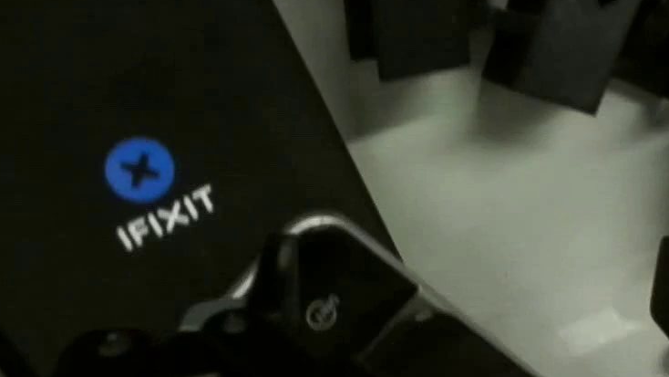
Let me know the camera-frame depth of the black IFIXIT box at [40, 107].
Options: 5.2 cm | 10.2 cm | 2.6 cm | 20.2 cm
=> 20.2 cm
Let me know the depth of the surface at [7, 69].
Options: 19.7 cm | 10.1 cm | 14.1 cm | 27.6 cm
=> 19.7 cm
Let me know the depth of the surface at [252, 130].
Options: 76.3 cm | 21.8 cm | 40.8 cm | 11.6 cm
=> 21.8 cm
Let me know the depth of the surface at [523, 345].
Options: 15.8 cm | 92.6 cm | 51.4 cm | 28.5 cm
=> 28.5 cm
